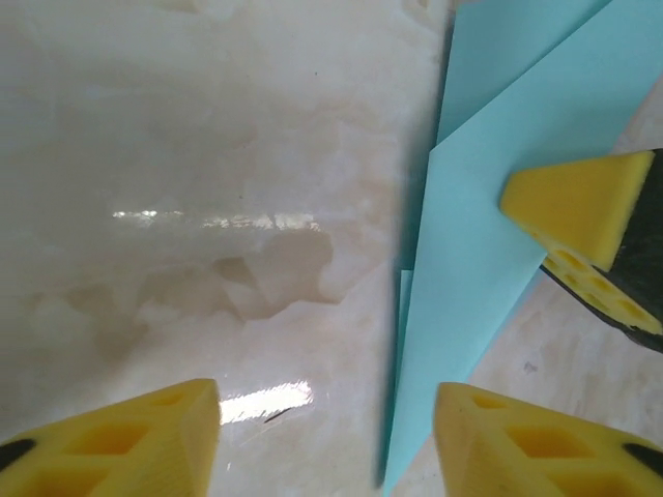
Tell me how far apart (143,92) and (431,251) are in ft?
0.35

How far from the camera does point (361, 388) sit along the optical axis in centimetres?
15.0

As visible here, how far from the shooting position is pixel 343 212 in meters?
0.14

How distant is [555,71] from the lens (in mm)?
151

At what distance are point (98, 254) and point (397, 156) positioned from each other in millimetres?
100

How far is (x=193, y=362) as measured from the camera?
0.11 meters

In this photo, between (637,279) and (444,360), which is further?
(444,360)

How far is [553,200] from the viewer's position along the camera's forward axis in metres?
0.12

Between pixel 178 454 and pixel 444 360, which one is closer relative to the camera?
pixel 178 454

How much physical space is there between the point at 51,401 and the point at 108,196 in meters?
0.05

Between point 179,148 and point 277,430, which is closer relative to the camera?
point 179,148

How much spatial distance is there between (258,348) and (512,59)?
13.9cm

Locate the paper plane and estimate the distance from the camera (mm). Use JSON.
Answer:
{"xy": [487, 250], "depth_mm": 152}

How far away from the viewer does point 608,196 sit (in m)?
0.10

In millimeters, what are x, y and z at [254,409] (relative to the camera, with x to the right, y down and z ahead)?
(-22, 49, 127)

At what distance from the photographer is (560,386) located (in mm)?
239

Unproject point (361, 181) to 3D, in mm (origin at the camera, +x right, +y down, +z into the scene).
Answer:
(12, -24, 139)

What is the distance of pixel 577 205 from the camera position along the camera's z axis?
109 mm
